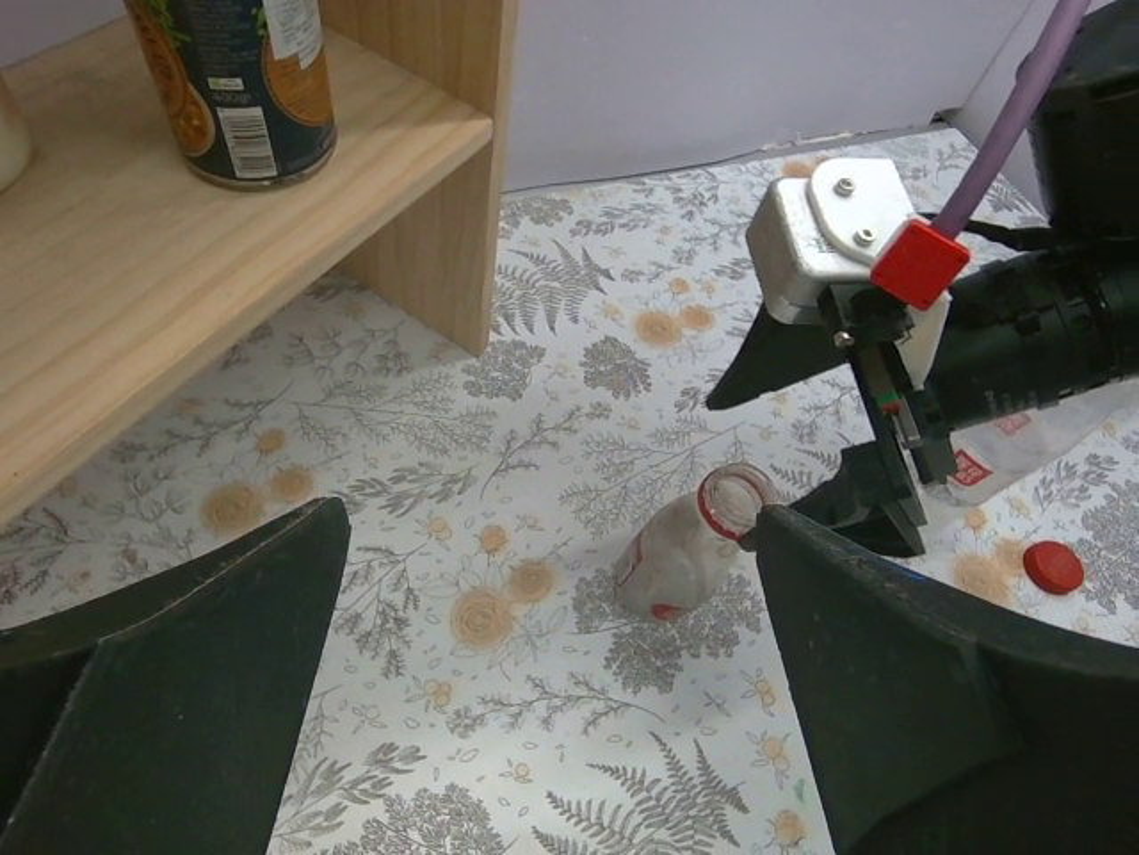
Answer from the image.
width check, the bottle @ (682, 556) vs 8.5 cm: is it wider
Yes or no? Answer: no
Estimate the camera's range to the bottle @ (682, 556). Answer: Looks like 38 cm.
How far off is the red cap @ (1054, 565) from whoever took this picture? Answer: About 51 cm from the camera.
